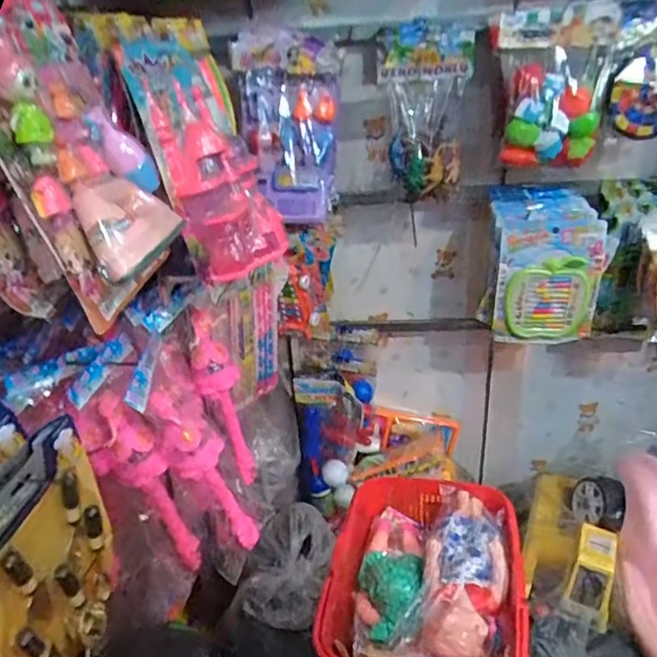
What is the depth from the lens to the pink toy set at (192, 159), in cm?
78.2
